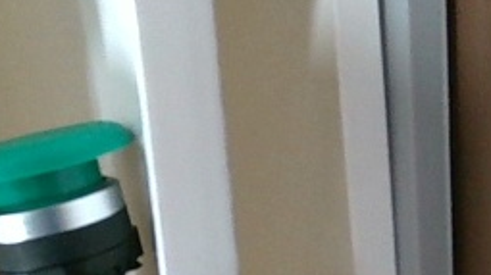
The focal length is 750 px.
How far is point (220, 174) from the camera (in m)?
0.118
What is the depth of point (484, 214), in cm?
18.8
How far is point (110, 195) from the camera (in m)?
0.139
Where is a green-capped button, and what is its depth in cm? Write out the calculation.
Location: (47, 168)
Edge pixels: (30, 136), (47, 205)
Size in the image = sqrt((47 - 30)^2 + (205 - 136)^2) = 71 px
True size: about 1.3 cm
Depth = focal length * true size / size in the image = 750 * 1.3 / 71 = 13.7 cm
